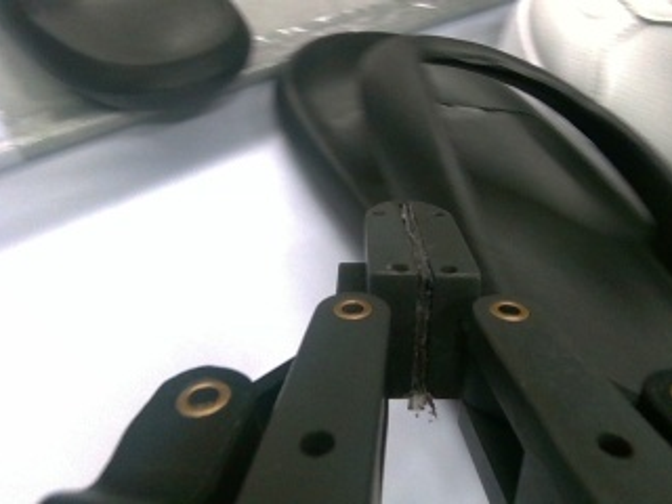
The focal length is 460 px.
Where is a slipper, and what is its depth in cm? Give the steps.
Position in the image: (143, 53)
Edge pixels: (36, 54), (246, 54)
Apparent span = 246 - 36 = 210 px
Physical span ~ 8.3 cm
Depth = focal length * physical span / apparent span = 460 * 8.3 / 210 = 18.2 cm
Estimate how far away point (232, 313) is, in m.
0.162
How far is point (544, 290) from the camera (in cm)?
15.1
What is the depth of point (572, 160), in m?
0.189
